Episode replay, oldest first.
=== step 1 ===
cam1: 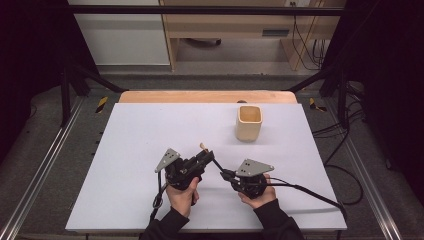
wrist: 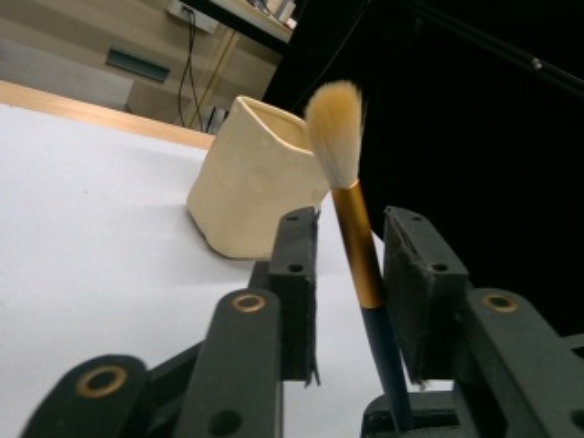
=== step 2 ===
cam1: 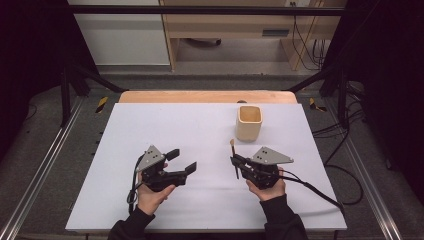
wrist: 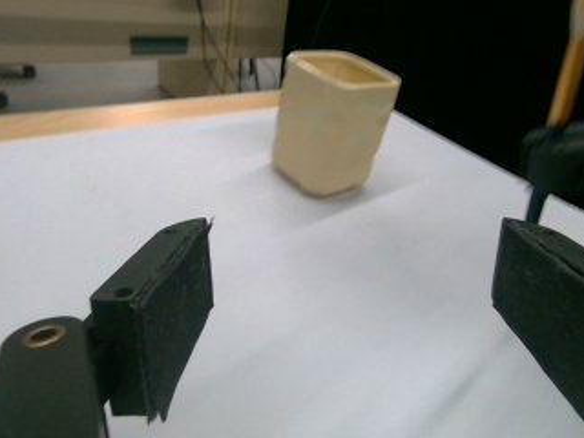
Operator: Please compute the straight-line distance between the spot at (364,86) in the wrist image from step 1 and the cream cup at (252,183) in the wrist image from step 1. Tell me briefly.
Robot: It's about 114.3 centimetres.
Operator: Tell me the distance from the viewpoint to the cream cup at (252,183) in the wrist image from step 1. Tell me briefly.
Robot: The depth is 28.5 centimetres.
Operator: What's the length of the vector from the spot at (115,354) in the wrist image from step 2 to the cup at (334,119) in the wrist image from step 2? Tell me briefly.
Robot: The distance is about 27.7 centimetres.
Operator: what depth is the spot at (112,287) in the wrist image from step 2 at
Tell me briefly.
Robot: The spot at (112,287) in the wrist image from step 2 sits about 6.8 centimetres away.
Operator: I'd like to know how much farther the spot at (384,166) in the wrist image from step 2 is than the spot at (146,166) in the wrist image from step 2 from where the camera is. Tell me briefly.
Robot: The spot at (384,166) in the wrist image from step 2 sits 8.5 centimetres further back.
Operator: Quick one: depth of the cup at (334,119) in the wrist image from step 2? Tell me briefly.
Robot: About 31.7 centimetres from the camera.
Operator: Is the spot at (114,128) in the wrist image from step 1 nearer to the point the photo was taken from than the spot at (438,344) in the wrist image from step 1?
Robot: nope
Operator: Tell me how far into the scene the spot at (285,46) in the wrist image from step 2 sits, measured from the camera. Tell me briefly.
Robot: 150.4 centimetres, roughly.
